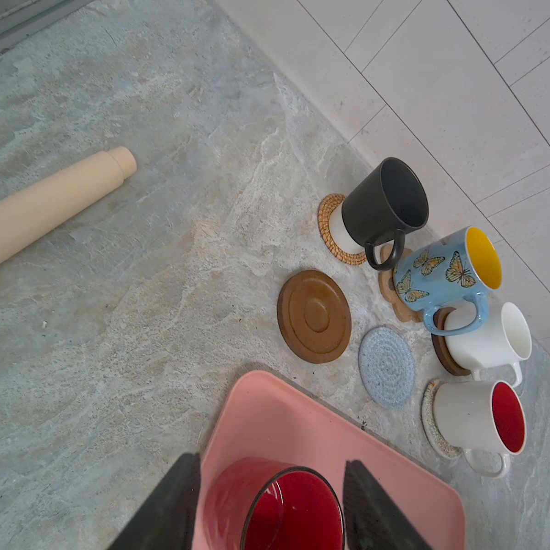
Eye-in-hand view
1. Is the gripper's aim off the bare brown wooden coaster at pixel column 313, row 316 by no more than 5 cm? True or false?
False.
2. Is it the cream crochet coaster at pixel column 430, row 418 or the grey-blue crochet coaster at pixel column 386, row 367 that's closer to the gripper fingers?
The grey-blue crochet coaster.
3. How far should the end effector advance along its axis to be level with the paw-shaped coaster at pixel column 404, row 310? A rough figure will do.
35 cm.
4. What distance along the pointing axis separates the jaws from the bare brown wooden coaster at pixel column 313, row 316? A rough figure will do.
27 cm.
5. Is the woven rattan coaster at pixel column 325, row 212 positioned less than 79 cm from the arm's fingertips? True or false?
True.
